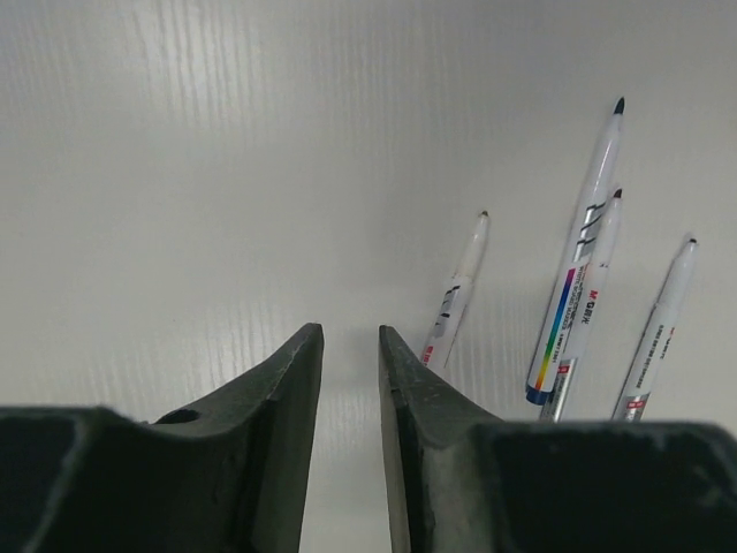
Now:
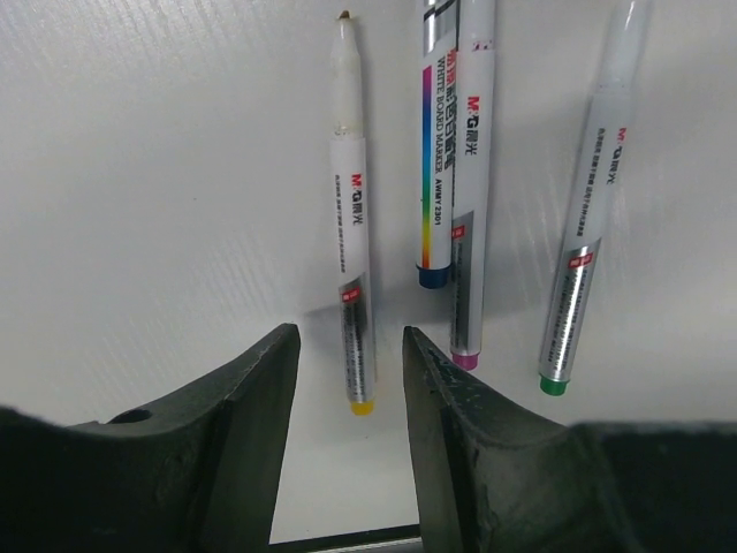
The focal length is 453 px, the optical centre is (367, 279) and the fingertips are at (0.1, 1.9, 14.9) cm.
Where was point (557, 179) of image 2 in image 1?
[627, 348]
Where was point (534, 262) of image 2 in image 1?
[604, 399]
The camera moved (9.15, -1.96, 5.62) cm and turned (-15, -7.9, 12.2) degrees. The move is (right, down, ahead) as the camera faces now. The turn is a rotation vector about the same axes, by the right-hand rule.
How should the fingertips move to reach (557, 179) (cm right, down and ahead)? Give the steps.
Same point in image 1: (627, 348)
Lens distortion: small
Corrected for the turn = (627, 348) rotated by (15, 7.9, -12.2) degrees = (718, 160)
Shift in x = 718 − 557 = 161 px
Pixels from centre = 718 − 367 = 351 px
Depth = (focal length × move right − pixels from centre × move ahead) / shift = (453 × 9.15 − 351 × 5.62) / 161 = (4144.95 − 1972.62) / 161 = 2172.33 / 161 = 13.5 cm
Right of the camera = (x − centre x) × depth / focal length = (557 − 367) × 13.5 / 453 = 5.7 cm
Down from the camera = (y − centre y) × depth / focal length = (179 − 279) × 13.5 / 453 = -3.0 cm
From the fingertips = (right, down, depth) − fingertips = (5.7, -3.0, 13.5) − (0.1, 1.9, 14.9) = (5.6, -4.9, -1.4) cm
Is that point where the fingertips would close? no
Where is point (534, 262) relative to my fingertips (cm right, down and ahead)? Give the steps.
Same point in image 1: (604, 399)
Lens distortion: small
Corrected for the turn = (604, 399) rotated by (15, 7.9, -12.2) degrees = (693, 221)
Shift in x = 693 − 534 = 159 px
Pixels from centre = 693 − 367 = 326 px
Depth = (focal length × move right − pixels from centre × move ahead) / shift = (453 × 9.15 − 326 × 5.62) / 159 = (4144.95 − 1832.12) / 159 = 2312.83 / 159 = 14.5 cm
Right of the camera = (x − centre x) × depth / focal length = (534 − 367) × 14.5 / 453 = 5.3 cm
Down from the camera = (y − centre y) × depth / focal length = (262 − 279) × 14.5 / 453 = -0.5 cm
From the fingertips = (right, down, depth) − fingertips = (5.3, -0.5, 14.5) − (0.1, 1.9, 14.9) = (5.2, -2.4, -0.4) cm
Is that point where the fingertips would close? no
